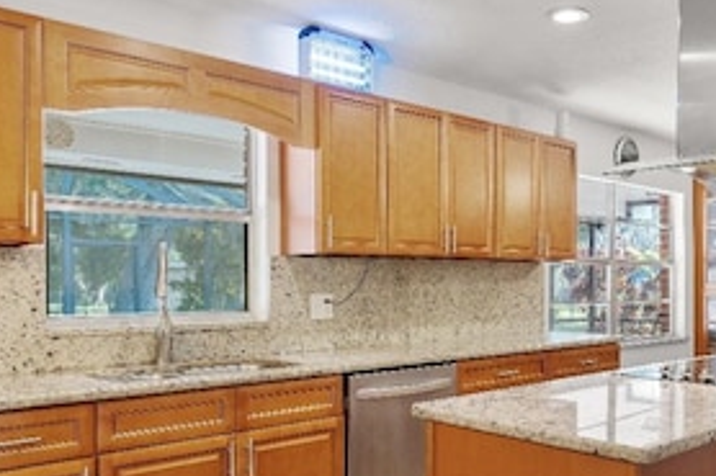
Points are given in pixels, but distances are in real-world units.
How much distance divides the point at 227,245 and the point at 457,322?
1.39 m

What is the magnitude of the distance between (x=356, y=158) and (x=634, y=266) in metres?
3.20

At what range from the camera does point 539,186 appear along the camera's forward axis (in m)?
4.31

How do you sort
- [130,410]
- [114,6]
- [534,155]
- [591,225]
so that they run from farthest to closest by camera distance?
1. [591,225]
2. [534,155]
3. [114,6]
4. [130,410]

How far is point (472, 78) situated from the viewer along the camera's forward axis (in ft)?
14.4

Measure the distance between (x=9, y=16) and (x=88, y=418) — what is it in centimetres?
133

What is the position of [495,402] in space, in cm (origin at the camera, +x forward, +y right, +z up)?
(201, 38, -44)

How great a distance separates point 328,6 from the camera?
336 centimetres

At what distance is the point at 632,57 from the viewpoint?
12.7 ft

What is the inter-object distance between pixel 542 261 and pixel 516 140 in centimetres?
75

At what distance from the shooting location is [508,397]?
6.83 feet

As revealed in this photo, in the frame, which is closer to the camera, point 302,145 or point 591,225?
point 302,145

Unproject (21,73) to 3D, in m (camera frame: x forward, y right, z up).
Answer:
(2.76, -1.07, 0.53)

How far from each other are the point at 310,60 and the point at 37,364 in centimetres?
170

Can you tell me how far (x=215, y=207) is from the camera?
3570mm

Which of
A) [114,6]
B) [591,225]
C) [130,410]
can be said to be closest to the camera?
[130,410]

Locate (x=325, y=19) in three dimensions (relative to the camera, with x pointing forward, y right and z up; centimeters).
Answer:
(352, -11, 96)

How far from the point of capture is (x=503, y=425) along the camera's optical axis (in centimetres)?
173

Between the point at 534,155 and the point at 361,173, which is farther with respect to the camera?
the point at 534,155

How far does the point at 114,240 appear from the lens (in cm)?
335

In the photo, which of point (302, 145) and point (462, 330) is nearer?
point (302, 145)

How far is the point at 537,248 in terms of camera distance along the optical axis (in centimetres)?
428

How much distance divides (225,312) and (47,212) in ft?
2.80
